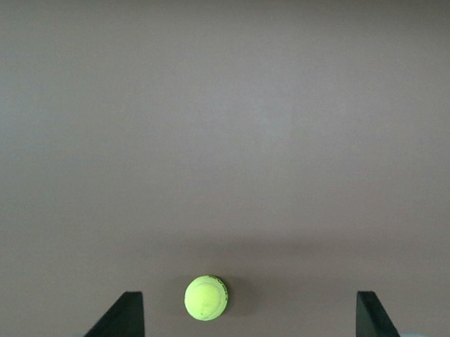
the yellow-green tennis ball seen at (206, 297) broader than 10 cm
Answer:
no
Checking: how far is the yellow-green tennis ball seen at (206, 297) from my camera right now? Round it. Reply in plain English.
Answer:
The depth of the yellow-green tennis ball seen at (206, 297) is 55 cm.
